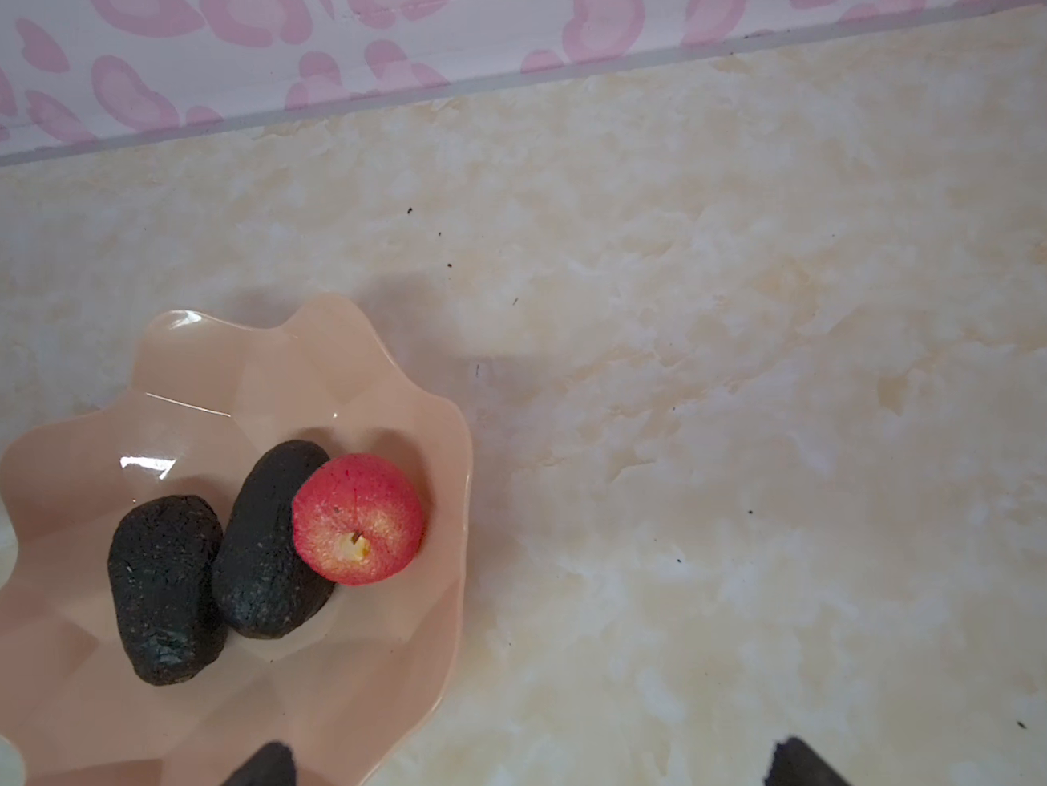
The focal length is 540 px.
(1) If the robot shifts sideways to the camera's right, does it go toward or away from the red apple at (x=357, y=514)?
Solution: away from
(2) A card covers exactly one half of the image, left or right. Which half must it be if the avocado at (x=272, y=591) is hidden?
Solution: left
